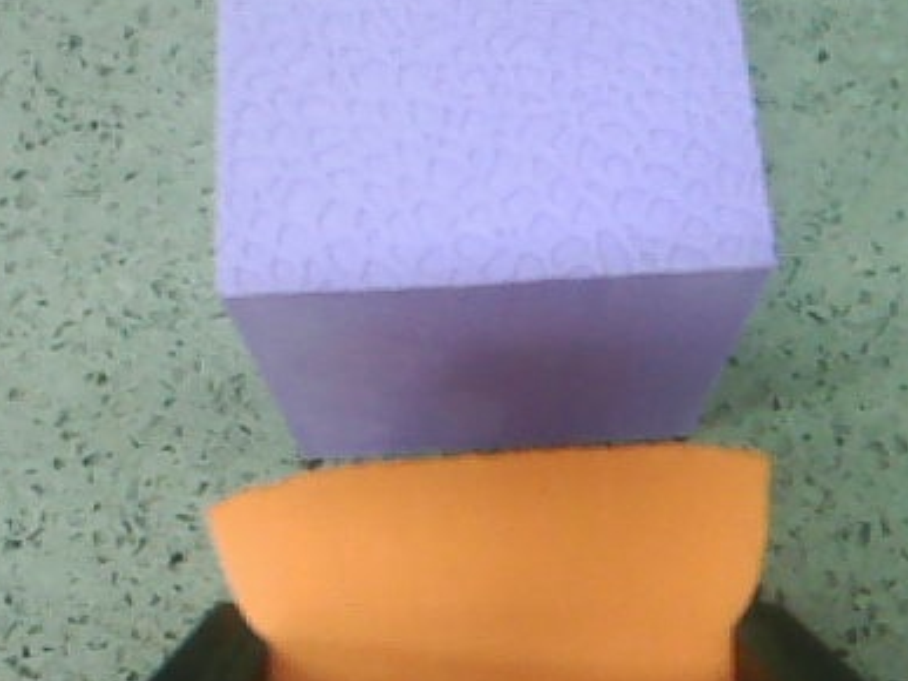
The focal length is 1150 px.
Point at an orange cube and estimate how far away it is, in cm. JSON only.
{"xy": [489, 679], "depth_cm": 10.7}
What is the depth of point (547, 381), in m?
0.150
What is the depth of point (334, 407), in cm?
15.6
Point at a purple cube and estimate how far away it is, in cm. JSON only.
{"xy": [484, 137], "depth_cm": 12.8}
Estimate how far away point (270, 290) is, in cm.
12.2
